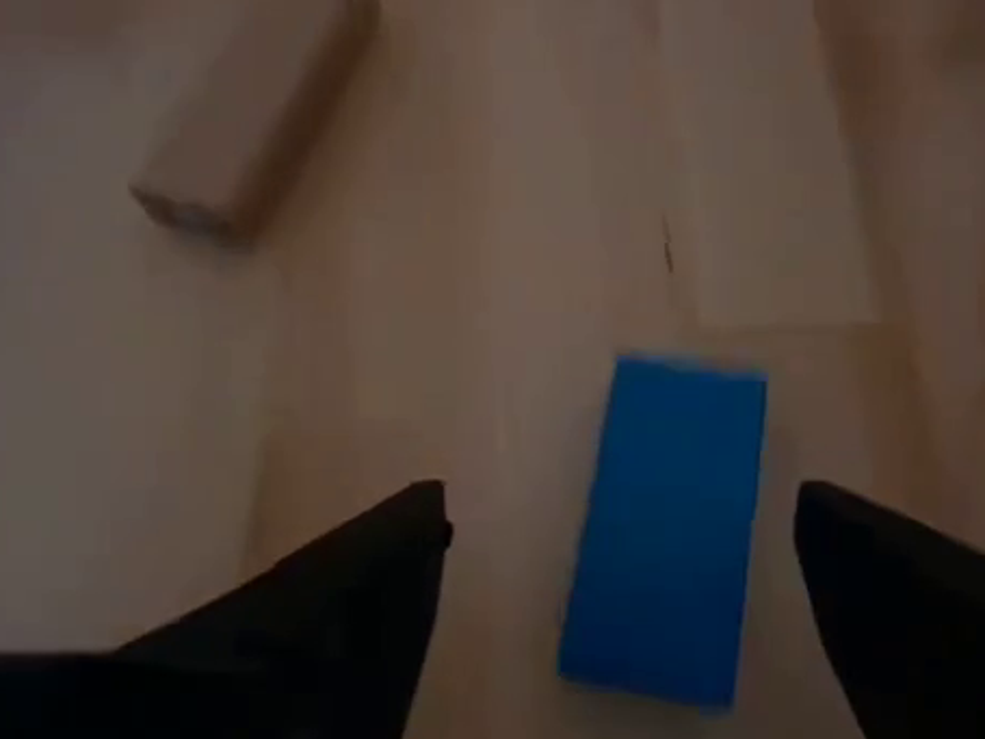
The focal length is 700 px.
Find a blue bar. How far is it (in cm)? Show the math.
Position in the image: (667, 532)
Endpoints: (642, 696), (702, 361)
Span in pixels = √((702 − 642)² + (696 − 361)²) = 340 px
Real span ≈ 6.1 cm
Depth = focal length × real span ÷ span in pixels = 700 × 6.1 ÷ 340 = 12.6 cm
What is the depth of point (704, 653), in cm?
11.7
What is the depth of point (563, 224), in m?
0.163
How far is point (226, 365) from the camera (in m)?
0.149
